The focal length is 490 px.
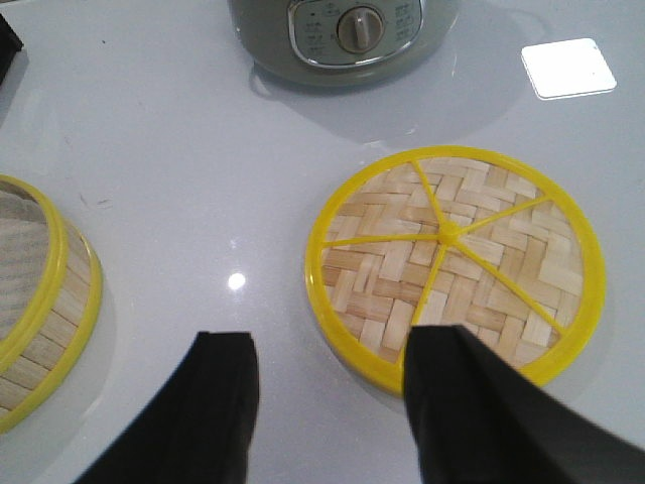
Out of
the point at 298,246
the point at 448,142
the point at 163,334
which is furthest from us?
the point at 448,142

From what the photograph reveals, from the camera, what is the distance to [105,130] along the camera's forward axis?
0.541 meters

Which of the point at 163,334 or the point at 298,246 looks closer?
the point at 163,334

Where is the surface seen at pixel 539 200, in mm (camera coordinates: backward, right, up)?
(-391, 173, 24)

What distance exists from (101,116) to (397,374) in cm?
43.0

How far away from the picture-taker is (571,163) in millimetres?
439

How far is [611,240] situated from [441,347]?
35.9 cm

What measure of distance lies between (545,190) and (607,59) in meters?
0.204

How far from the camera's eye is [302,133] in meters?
0.501

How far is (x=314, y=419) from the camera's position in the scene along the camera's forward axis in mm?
348

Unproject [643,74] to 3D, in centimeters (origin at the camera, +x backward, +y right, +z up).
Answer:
(-48.5, 31.5, 15.1)

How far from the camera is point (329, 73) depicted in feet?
1.576

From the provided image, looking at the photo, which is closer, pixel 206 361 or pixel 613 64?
pixel 206 361

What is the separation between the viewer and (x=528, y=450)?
69mm

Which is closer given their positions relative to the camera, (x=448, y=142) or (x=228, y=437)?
(x=228, y=437)

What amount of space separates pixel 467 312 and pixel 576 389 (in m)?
0.088

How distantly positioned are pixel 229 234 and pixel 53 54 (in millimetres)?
388

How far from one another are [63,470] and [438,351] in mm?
353

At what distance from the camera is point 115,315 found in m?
0.413

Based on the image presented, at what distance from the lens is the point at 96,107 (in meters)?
0.565

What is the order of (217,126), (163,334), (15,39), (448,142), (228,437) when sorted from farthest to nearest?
1. (15,39)
2. (217,126)
3. (448,142)
4. (163,334)
5. (228,437)

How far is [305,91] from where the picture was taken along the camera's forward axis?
53.5 centimetres

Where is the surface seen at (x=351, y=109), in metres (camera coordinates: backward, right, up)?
(-0.511, 0.033, 0.124)
